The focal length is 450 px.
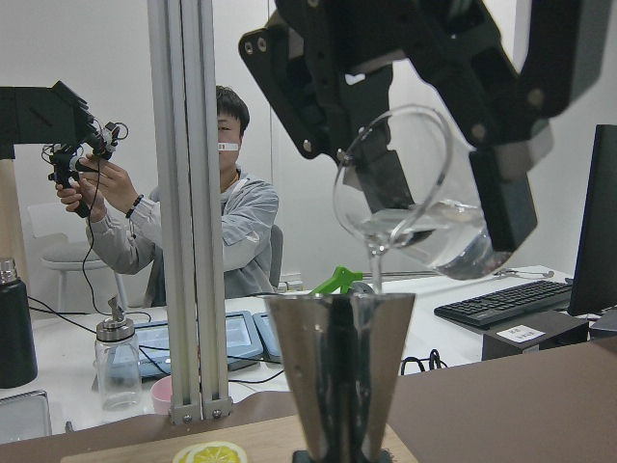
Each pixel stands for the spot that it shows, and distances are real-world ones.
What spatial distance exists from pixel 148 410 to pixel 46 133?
644 millimetres

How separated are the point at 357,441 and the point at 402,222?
0.320 ft

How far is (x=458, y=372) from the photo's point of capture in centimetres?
62.6

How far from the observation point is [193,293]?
48.8cm

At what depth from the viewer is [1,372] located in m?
0.782

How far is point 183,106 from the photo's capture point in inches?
17.82

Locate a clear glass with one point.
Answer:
[410, 203]

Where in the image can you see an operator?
(227, 212)

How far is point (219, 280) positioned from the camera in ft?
1.623

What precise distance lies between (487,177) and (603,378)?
1.938ft

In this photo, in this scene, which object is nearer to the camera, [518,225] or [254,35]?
[518,225]

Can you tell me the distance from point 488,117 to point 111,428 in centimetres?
51.6

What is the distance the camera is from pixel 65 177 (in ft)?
3.401

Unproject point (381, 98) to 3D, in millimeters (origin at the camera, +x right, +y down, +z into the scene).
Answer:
(36, -67, 221)

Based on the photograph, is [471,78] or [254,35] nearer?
[471,78]

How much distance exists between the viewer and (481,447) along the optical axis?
18.47 inches

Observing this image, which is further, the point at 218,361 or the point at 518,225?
the point at 218,361

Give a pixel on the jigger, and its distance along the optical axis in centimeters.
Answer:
[340, 366], 12.3 centimeters

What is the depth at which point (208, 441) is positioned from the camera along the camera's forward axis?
45.8cm

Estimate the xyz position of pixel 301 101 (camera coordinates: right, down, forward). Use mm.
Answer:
(-4, -70, 236)
